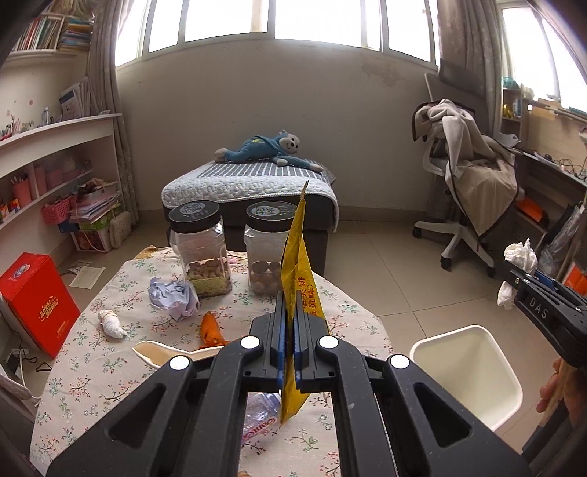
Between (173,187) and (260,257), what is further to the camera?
(173,187)

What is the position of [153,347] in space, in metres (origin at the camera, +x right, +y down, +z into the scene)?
(-0.161, 0.123, 0.212)

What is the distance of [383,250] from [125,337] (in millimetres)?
1092

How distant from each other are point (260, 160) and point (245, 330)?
76.4 centimetres

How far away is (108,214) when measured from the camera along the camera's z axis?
934 millimetres

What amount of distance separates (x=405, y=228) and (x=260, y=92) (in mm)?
1157

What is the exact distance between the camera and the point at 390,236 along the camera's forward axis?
1190 mm

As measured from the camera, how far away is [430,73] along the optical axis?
0.870 meters

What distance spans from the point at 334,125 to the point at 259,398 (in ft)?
3.984

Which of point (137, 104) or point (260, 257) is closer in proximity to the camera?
point (260, 257)

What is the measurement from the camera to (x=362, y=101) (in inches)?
39.70

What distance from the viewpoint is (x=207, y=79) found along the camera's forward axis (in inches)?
35.60

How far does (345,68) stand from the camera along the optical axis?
91.4 centimetres

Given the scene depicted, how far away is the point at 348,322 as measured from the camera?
0.366 meters

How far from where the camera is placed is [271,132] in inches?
42.81

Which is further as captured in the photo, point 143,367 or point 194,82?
point 194,82

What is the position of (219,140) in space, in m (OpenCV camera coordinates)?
(-0.376, -0.550, 1.088)
